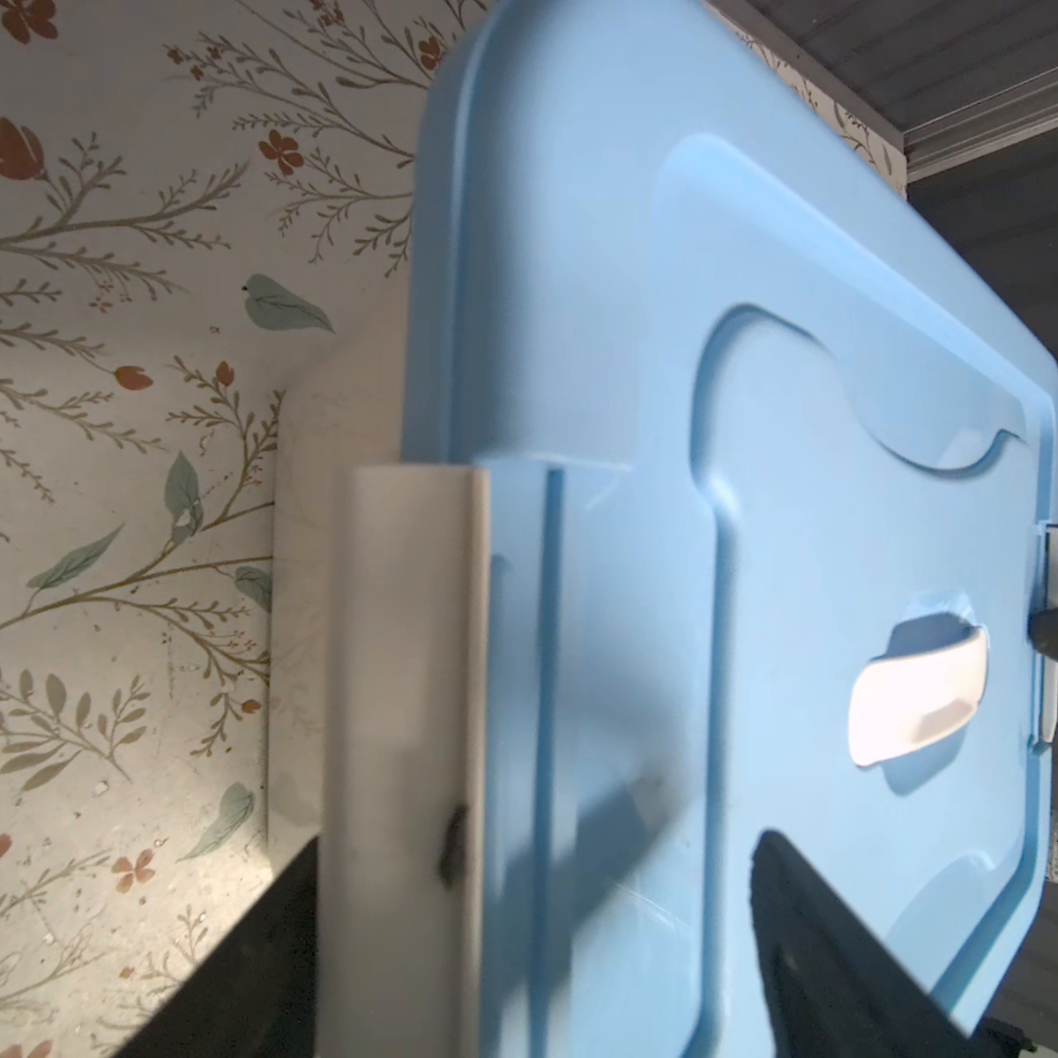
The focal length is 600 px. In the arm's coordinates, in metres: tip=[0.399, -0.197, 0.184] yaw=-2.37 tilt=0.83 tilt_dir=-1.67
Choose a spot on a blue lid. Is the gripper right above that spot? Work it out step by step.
Blue lid: at (753, 406)
Spot straight below the gripper: (541, 873)
Error right in the picture ≈ 0.042 m
Error up in the picture ≈ 0.073 m
Picture right, in the arm's axes = (cos(yaw), sin(yaw)) = (cos(-2.37), sin(-2.37)) = (-0.717, -0.697)
Picture up, in the arm's axes = (-sin(yaw), cos(yaw)) = (0.697, -0.717)
Move = error right × picture right + error up × picture up = 0.042 × (-0.717, -0.697) + 0.073 × (0.697, -0.717) = (0.021, -0.082) m
New position = tip + move = (0.399, -0.197) + (0.021, -0.082) = (0.420, -0.279) m
Length of the move = √(0.021² + (-0.082)²) = 0.085 m
Lined up (within 0.02 m)? 0.085 ≥ 0.02, so no
